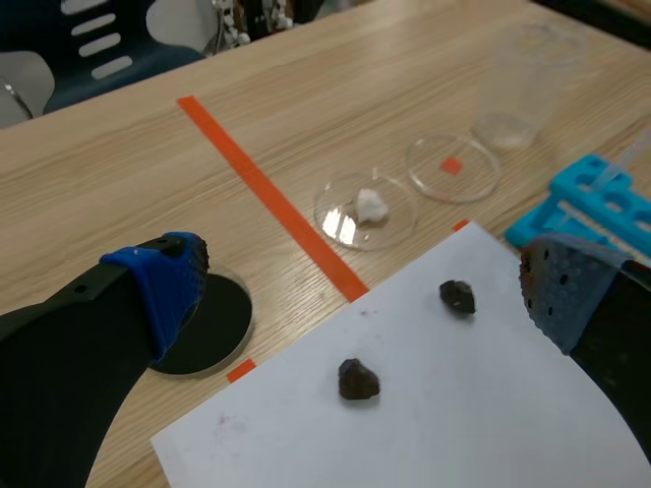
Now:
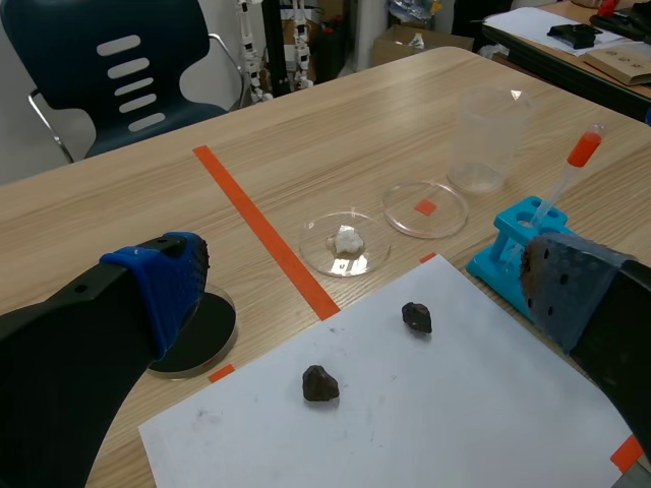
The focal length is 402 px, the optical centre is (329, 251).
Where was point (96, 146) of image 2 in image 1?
[56, 97]
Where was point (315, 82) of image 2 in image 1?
[295, 21]
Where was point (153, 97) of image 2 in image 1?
[116, 37]
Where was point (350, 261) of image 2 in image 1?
[374, 232]
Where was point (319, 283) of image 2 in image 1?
[342, 258]
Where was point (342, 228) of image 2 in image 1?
[362, 192]
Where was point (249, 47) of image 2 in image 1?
out of view
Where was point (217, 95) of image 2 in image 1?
[188, 35]
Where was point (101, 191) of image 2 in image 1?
[72, 154]
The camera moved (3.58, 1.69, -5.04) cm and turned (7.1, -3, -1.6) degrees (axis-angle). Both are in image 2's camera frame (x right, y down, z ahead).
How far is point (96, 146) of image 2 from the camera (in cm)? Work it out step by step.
Same point in image 1: (56, 97)
Lens distortion: small
With the camera's turn undone = (56, 97) rotated by (-7.1, 3, 1.6) degrees = (99, 149)
Shift in x = 99 - 96 = 3 px, too small to triangulate
Depth by eye ≈ 106.8 cm
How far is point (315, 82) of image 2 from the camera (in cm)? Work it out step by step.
Same point in image 1: (295, 21)
Lens distortion: small
With the camera's turn undone = (295, 21) rotated by (-7.1, 3, 1.6) degrees = (323, 83)
Shift in x = 323 - 315 = 8 px, too small to triangulate
Depth by eye ≈ 229.2 cm
